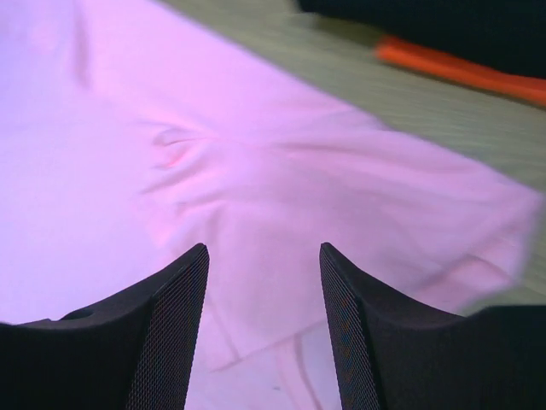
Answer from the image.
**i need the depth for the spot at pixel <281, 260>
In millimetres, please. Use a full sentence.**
The spot at pixel <281, 260> has a depth from the camera of 242 millimetres.

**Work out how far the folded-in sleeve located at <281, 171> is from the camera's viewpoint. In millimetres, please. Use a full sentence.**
Along the camera's viewing axis, the folded-in sleeve located at <281, 171> is 240 millimetres out.

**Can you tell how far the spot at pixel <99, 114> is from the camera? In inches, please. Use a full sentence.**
The range from the camera to the spot at pixel <99, 114> is 11.3 inches.

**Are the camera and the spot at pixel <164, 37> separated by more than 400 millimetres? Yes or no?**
no

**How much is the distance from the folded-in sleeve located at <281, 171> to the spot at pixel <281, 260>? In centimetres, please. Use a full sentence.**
The distance from the folded-in sleeve located at <281, 171> to the spot at pixel <281, 260> is 6.4 centimetres.

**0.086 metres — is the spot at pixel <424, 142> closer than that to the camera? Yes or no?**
no

